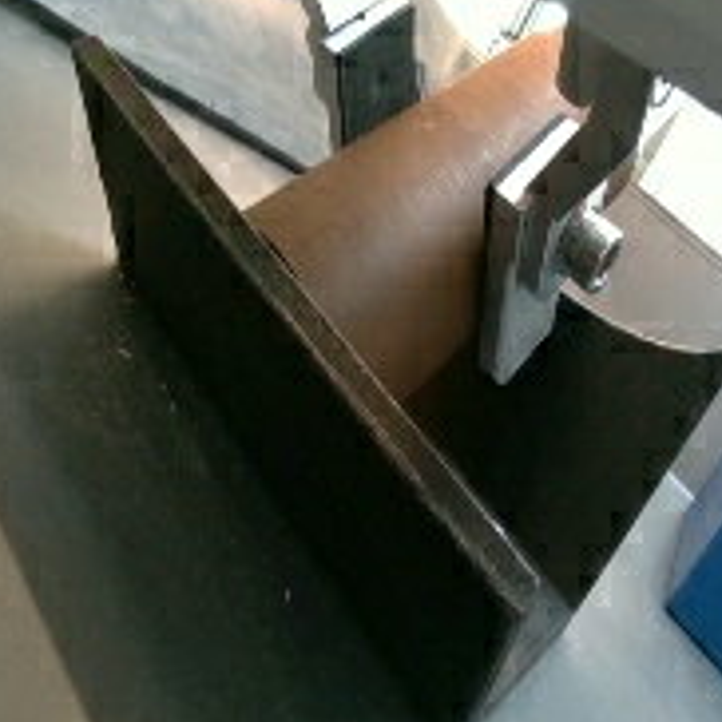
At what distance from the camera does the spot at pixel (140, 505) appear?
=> Roughly 10.5cm
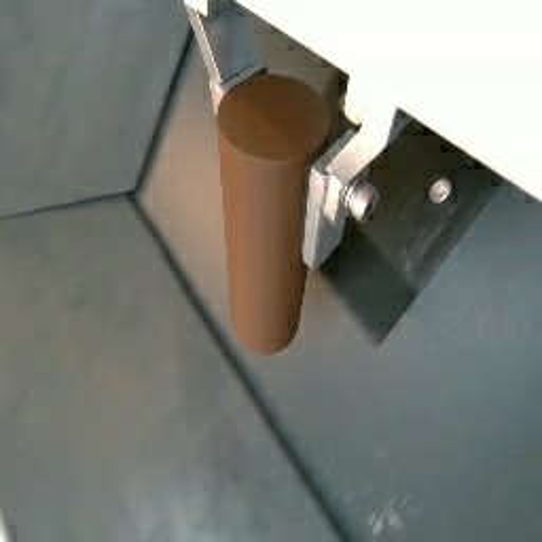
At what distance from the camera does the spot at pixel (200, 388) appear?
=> Roughly 29.8cm
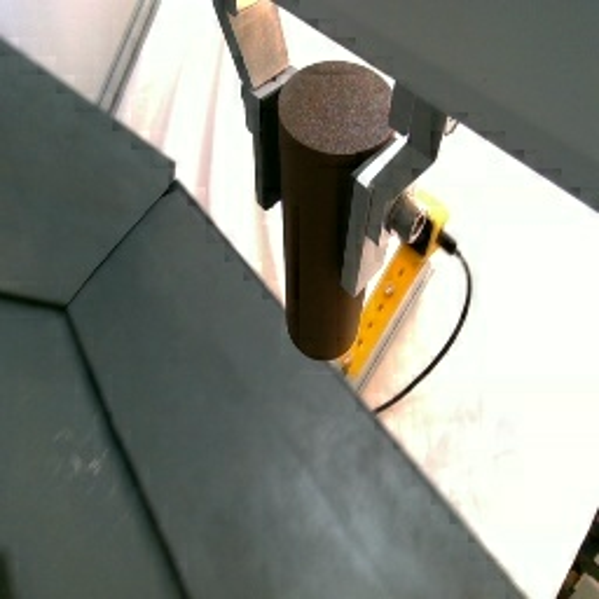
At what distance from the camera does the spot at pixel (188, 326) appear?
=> Roughly 41.5cm
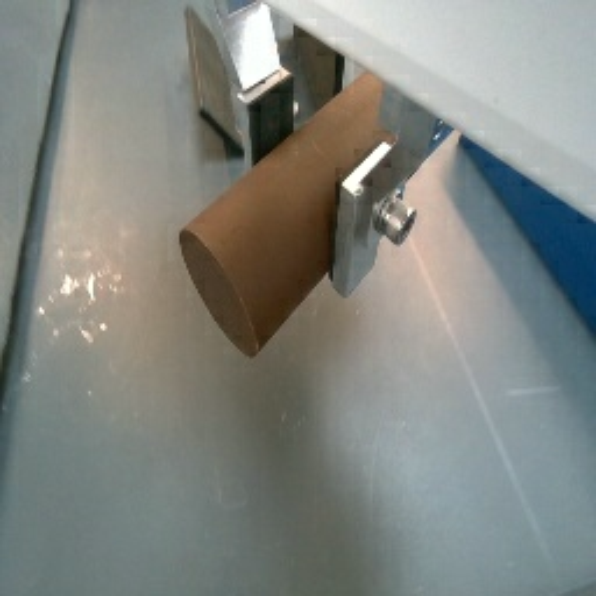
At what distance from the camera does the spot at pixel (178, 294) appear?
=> Roughly 22.3cm
